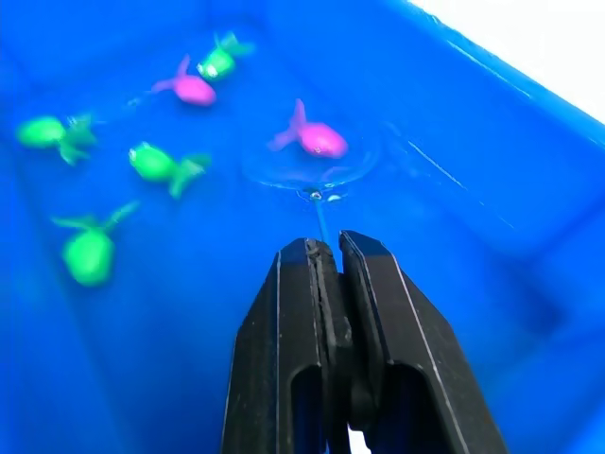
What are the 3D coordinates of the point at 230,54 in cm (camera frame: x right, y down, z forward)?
(-4.4, -10.4, 22.5)

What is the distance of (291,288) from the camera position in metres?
0.07

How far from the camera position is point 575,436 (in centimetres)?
8.1

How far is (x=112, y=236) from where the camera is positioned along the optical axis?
0.535ft

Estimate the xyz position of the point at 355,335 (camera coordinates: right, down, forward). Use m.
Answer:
(0.009, 0.020, 0.065)

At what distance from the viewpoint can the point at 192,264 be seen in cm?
15.8

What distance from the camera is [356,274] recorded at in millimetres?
71

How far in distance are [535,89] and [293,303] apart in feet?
0.41

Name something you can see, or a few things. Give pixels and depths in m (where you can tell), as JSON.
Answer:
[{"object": "net", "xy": [307, 170]}, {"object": "pink fish", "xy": [317, 139], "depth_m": 0.181}]

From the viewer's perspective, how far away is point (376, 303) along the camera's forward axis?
0.209ft

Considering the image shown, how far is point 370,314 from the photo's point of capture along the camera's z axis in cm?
6.3

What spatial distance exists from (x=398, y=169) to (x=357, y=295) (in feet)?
0.42

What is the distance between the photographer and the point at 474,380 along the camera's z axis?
0.182 ft

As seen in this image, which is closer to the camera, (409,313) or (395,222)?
(409,313)

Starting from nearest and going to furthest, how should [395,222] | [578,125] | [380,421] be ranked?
[380,421]
[578,125]
[395,222]

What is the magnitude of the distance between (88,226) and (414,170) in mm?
154

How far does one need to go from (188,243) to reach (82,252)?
4.3 centimetres

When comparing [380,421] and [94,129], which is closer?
[380,421]
